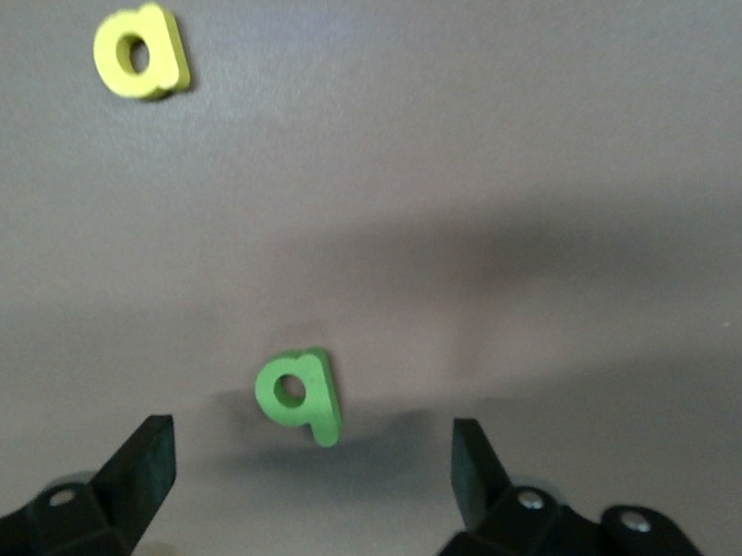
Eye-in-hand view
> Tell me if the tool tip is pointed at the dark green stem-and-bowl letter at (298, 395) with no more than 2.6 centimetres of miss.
yes
